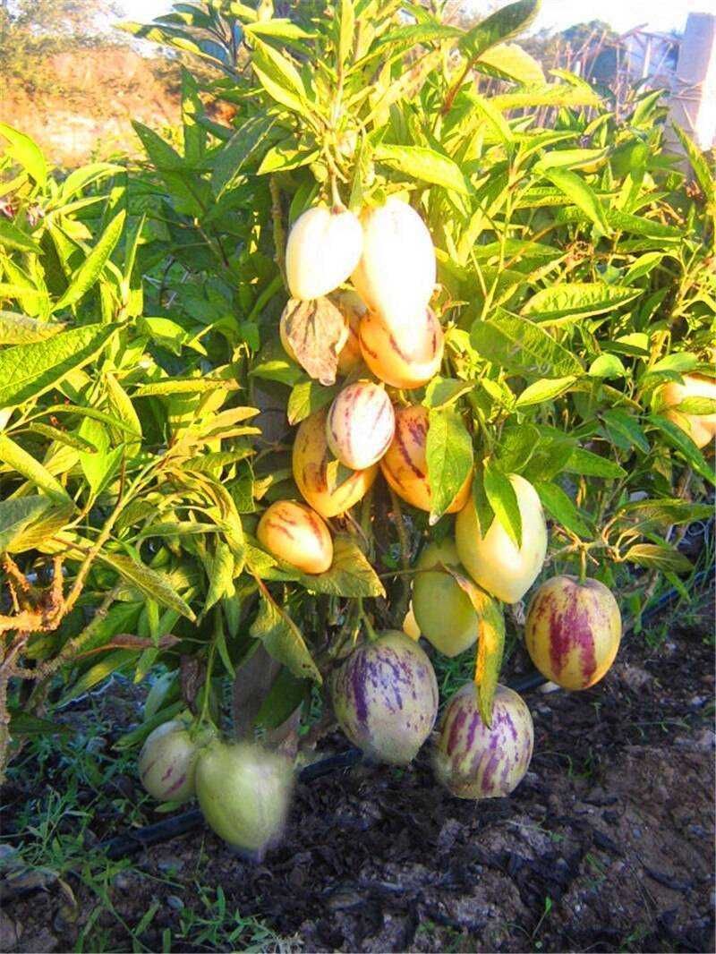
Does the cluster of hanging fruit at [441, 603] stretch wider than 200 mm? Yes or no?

Yes.

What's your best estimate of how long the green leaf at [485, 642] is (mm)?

Approx. 116 mm.

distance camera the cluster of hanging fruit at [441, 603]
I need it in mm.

Approx. 1233 mm.

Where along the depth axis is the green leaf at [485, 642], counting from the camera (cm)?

Approx. 119.6 cm.

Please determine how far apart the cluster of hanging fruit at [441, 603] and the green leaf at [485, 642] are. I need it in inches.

Approx. 2.2 in.

